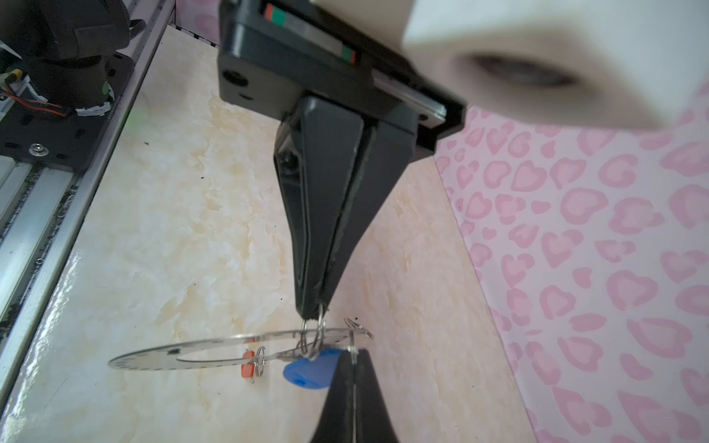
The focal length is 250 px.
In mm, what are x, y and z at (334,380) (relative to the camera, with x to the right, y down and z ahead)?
(-5, 46, 77)

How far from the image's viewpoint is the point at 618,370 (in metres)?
0.425

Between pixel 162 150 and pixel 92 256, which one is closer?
pixel 92 256

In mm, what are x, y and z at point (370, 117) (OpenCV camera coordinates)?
(6, -35, 89)

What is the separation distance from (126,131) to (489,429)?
698 mm

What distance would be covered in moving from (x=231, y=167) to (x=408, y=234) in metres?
0.367

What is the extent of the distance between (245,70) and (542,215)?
662mm

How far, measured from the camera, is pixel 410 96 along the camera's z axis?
0.331ft

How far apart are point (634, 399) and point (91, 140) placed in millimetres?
857

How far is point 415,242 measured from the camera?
549 millimetres

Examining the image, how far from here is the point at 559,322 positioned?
1.638 ft

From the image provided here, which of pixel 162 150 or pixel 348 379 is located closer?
pixel 348 379

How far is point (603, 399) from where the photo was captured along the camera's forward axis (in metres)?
0.433

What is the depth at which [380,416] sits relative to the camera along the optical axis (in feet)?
0.210

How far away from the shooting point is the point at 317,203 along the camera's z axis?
90mm

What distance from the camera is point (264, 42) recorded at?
0.072m

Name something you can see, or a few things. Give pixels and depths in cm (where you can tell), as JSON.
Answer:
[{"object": "blue-tagged key", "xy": [307, 370]}, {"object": "red-tagged key", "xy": [247, 368], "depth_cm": 27.8}]

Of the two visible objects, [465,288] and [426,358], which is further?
[465,288]
